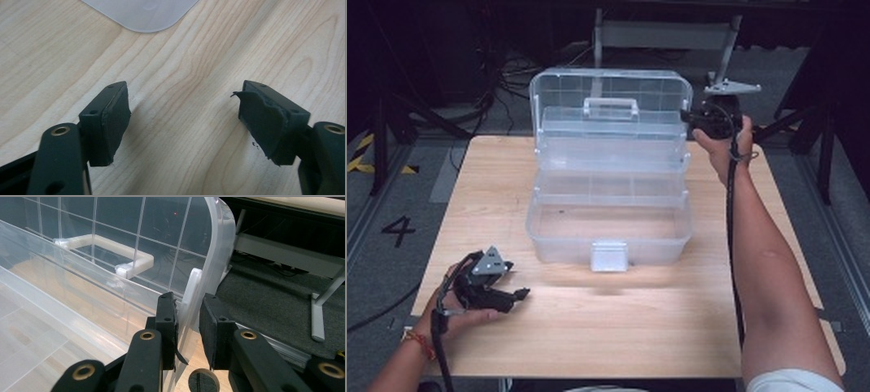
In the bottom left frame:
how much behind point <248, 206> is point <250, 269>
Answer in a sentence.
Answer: Point <250, 269> sits deeper in the scene than point <248, 206>, by 0.91 m.
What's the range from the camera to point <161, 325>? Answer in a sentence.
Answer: From the look of it, point <161, 325> is 0.08 m from the camera.
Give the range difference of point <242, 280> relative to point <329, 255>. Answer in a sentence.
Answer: Measured from the camera, point <242, 280> sits behind point <329, 255> by 0.38 m.
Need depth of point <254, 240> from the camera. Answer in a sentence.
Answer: Relative to the camera, point <254, 240> sits at a depth of 1.32 m.
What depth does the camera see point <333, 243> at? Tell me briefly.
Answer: The camera is separated from point <333, 243> by 1.21 m.
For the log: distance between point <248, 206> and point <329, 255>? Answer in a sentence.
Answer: Point <329, 255> lies at a distance from point <248, 206> of about 0.83 m.
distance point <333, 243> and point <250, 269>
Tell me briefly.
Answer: As the crow flies, point <333, 243> to point <250, 269> is 0.60 m.
